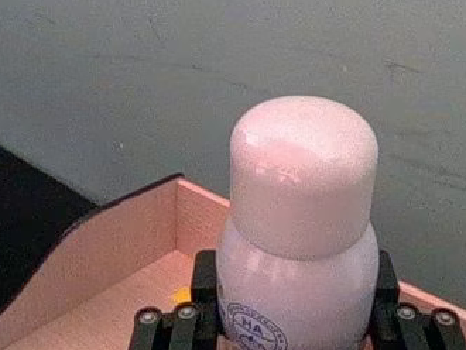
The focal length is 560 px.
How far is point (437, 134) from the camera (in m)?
0.339
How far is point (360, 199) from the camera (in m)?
0.122
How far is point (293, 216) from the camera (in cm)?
11.8
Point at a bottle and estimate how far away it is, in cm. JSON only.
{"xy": [300, 251], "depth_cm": 12.3}
